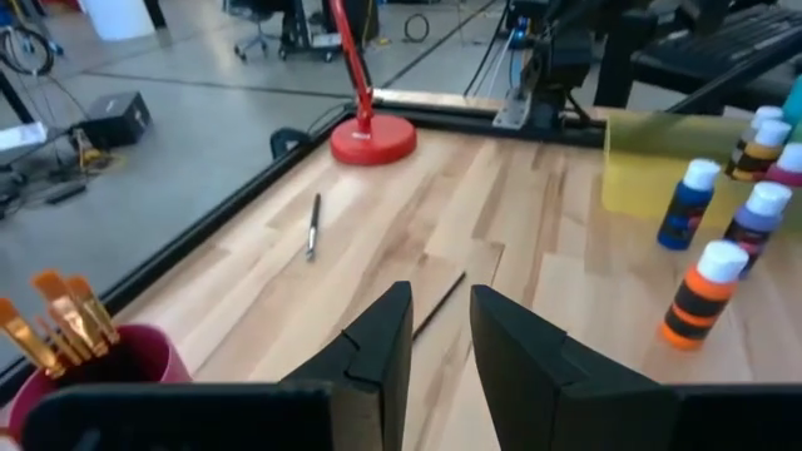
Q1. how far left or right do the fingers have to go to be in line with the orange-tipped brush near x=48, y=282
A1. 20.3cm to the left

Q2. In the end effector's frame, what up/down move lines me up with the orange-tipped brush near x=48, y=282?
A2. 4.6cm down

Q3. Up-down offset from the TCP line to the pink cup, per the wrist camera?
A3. 9.2cm down

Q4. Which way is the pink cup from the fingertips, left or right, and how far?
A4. 16.9cm to the left

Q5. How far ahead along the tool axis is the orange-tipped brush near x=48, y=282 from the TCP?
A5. ~9.7cm

